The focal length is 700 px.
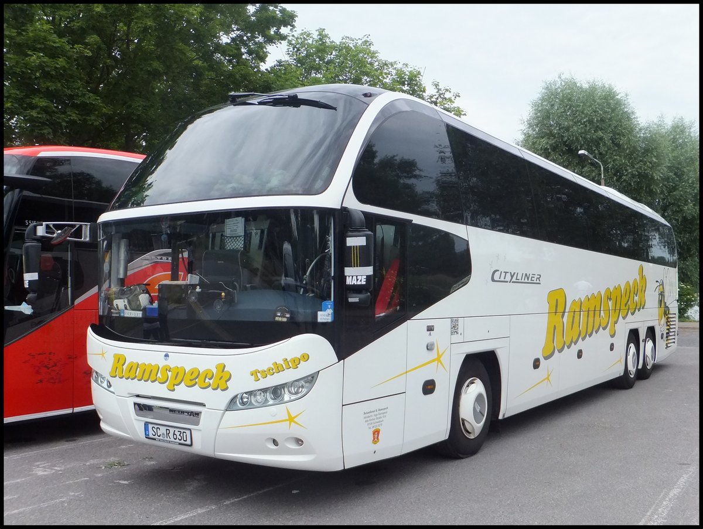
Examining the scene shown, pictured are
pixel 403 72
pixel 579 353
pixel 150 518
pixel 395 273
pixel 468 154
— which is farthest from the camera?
pixel 403 72

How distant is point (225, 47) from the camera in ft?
60.8

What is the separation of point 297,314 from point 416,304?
4.89 ft

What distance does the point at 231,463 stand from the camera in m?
7.04

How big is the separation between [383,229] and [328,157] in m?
0.82

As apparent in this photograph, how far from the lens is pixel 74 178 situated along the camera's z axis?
331 inches

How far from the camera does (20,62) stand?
44.4 feet

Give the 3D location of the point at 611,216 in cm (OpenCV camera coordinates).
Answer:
(465, -86, 1247)

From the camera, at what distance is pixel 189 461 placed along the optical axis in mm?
7062

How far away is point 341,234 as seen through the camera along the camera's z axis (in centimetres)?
539

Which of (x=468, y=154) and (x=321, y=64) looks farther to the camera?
(x=321, y=64)

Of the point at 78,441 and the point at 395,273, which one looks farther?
the point at 78,441

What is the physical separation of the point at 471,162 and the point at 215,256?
11.1ft

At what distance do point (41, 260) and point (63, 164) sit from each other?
1208 millimetres

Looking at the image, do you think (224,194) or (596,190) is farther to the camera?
(596,190)

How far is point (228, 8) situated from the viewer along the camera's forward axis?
55.9 feet

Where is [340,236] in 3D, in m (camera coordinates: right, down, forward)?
(-0.09, -0.22, 5.38)

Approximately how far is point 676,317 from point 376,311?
539 inches

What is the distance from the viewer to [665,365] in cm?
1775

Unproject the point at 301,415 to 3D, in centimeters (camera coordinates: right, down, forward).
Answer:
(-37, 111, 516)

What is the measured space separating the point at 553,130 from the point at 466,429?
1262 inches

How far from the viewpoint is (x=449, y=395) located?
268 inches

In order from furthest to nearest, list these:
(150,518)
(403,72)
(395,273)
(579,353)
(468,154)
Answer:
(403,72), (579,353), (468,154), (395,273), (150,518)
